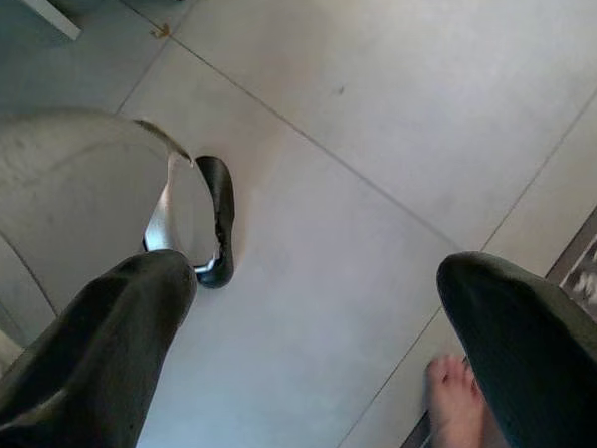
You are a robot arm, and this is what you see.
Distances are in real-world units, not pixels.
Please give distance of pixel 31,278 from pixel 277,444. 675mm.
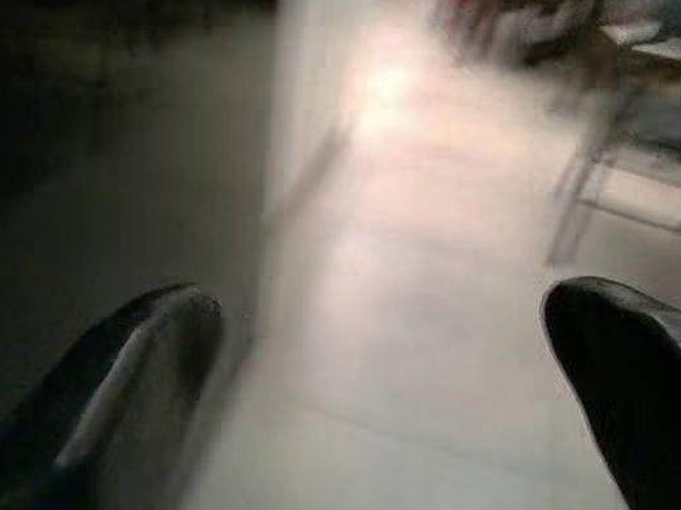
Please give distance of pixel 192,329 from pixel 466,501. 885mm.
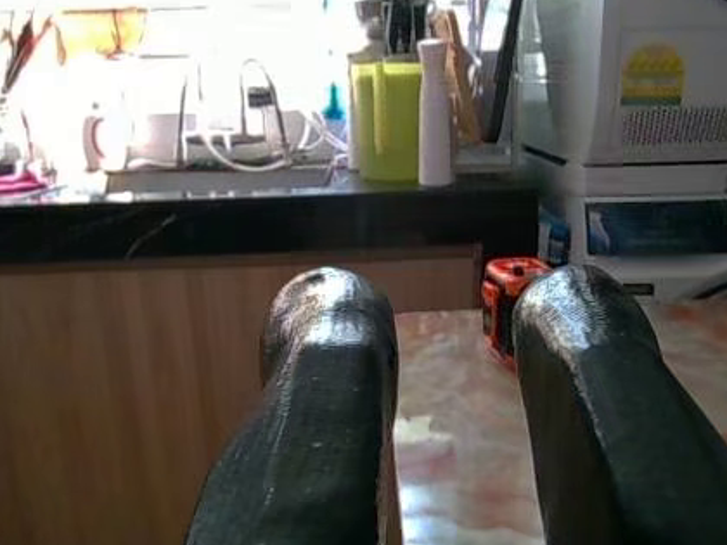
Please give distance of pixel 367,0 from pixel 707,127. 700mm.
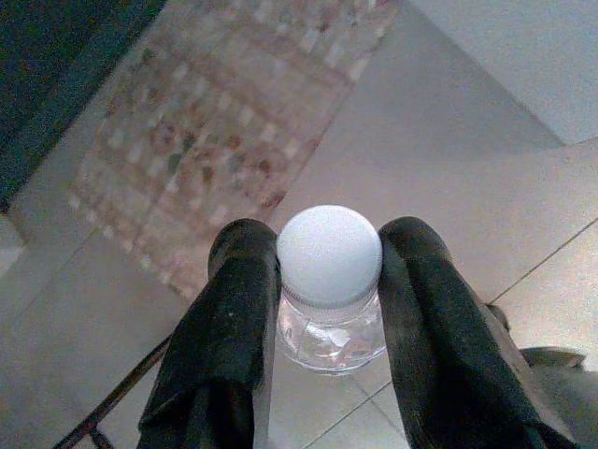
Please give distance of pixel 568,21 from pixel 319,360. 409mm.
